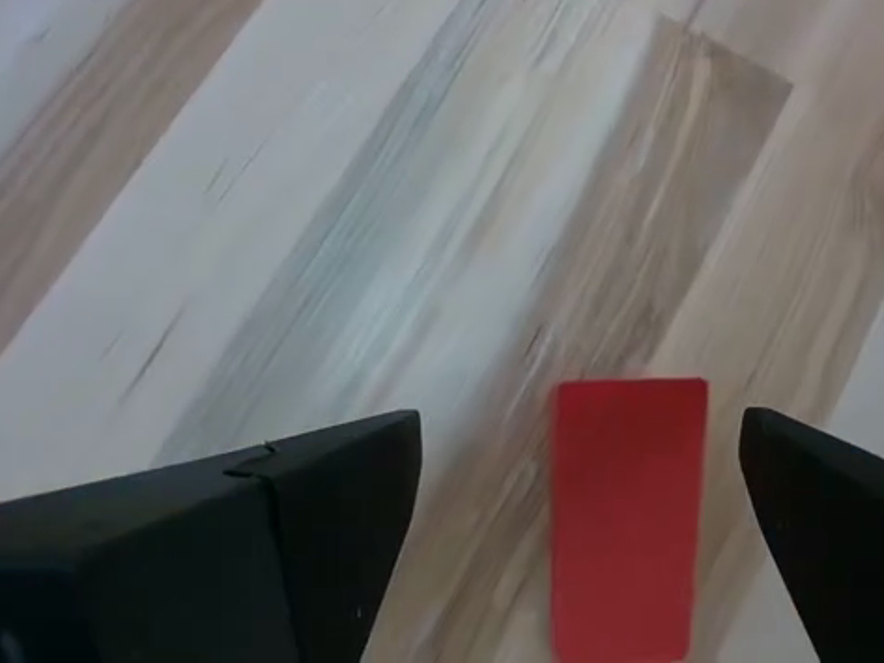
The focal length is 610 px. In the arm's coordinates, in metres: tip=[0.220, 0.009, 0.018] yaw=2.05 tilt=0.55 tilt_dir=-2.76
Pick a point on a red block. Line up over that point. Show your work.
Red block: at (627, 445)
Where the gripper would land: (564, 442)
Offset right in the picture ≈ 0.014 m
Offset up in the picture ≈ -0.001 m
Picture right, in the arm's axes = (cos(yaw), sin(yaw)) = (cos(2.05), sin(2.05)) = (-0.461, 0.887)
Picture up, in the arm's axes = (-sin(yaw), cos(yaw)) = (-0.887, -0.461)
Move = offset right × picture right + offset up × picture up = 0.014 × (-0.461, 0.887) + (-0.001) × (-0.887, -0.461) = (-0.006, 0.013) m
New position = tip + move = (0.220, 0.009) + (-0.006, 0.013) = (0.214, 0.022) m
Distance to move = √((-0.006)² + 0.013²) = 0.014 m
Lined up to begin with (within 0.02 m)? 0.014 < 0.02, so yes
